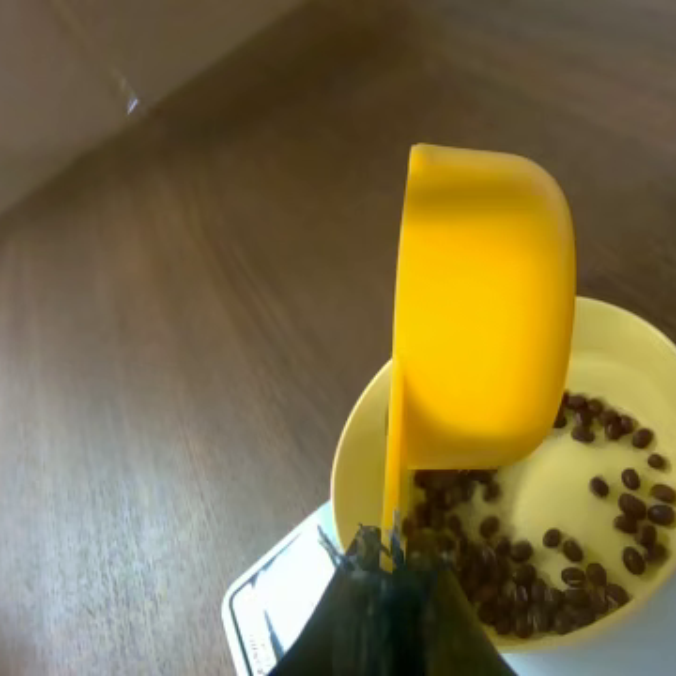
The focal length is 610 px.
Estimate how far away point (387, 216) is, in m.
0.438
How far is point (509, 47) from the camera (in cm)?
52.0
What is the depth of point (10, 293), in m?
0.630
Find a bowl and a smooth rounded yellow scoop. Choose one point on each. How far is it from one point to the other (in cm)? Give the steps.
Bowl: pixel (629, 368), depth ≈ 20.6 cm
Smooth rounded yellow scoop: pixel (485, 284), depth ≈ 10.3 cm
Gap in the image plane ≈ 6.6 cm
Depth gap = 20.6 - 10.3 = 10.3 cm
Distance = √(gap in the image plane² + depth gap²) = √(6.6² + 10.3²) = 12.2 cm
